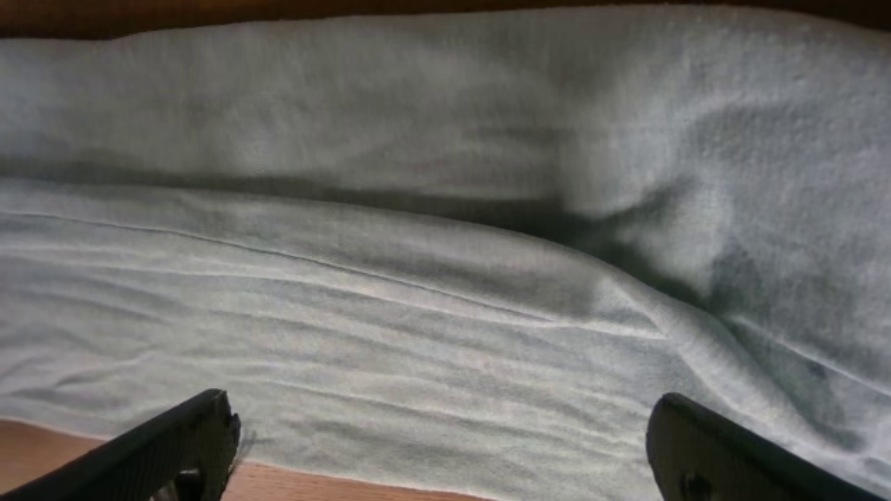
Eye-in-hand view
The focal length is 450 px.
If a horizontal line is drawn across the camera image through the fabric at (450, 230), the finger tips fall below it.
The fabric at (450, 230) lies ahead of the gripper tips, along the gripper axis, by 5.7 cm.
